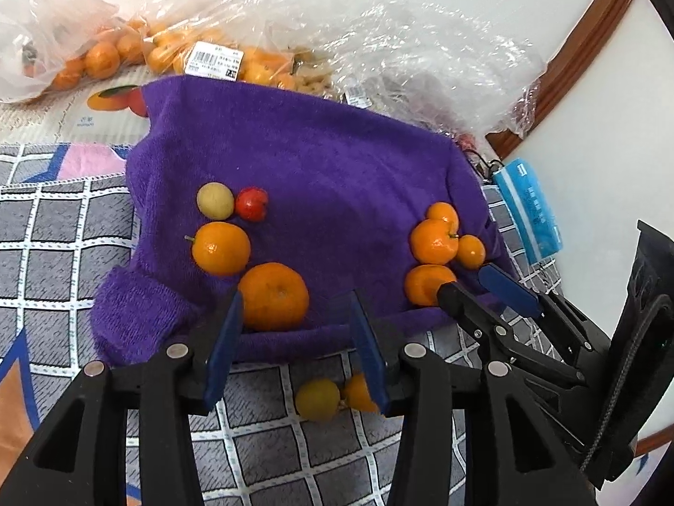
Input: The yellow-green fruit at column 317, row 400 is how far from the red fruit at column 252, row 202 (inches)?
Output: 4.9 in
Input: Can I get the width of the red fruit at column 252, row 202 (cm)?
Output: 2.0 cm
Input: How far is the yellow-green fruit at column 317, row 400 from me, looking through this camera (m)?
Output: 0.137 m
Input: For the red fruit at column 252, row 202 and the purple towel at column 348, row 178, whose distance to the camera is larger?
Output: the purple towel
